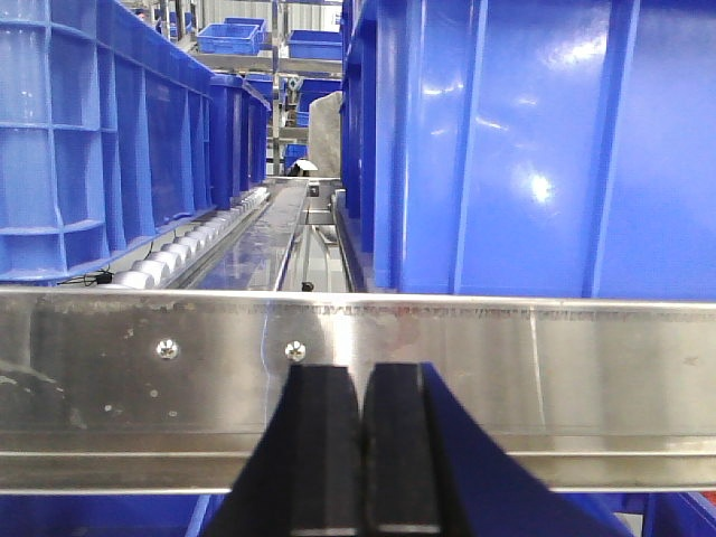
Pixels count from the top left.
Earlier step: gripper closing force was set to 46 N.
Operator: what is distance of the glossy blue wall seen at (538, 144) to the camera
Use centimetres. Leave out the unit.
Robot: 25.7
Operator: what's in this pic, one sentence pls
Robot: A low view along a metal conveyor with white rollers, with blue plastic crates on both sides and the dark gripper fingers at the bottom.
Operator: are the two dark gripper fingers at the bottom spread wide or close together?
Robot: They're close together, with almost no gap between them.
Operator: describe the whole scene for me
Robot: The camera looks down a narrow lane of metal rails and white rollers, with big blue plastic crates on the left and right. A scuffed metal beam with two screws crosses the front, and the gripper's dark fingers show below it. Further back there's a metal rack holding more blue bins.
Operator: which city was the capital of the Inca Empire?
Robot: Cusco was the capital of the Inca Empire.
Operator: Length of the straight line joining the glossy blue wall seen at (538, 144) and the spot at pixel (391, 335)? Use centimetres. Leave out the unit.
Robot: 11.2
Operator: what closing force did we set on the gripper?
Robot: It was set to 46 N.
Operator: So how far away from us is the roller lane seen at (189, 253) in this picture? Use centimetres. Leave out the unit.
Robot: 47.7
